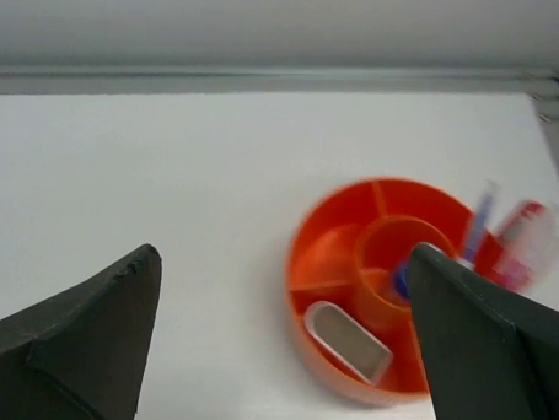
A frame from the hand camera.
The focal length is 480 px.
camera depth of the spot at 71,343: 9.0 cm.
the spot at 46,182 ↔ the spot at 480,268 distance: 37.7 cm.
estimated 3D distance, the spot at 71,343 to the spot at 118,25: 48.2 cm.
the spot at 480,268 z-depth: 31.3 cm.
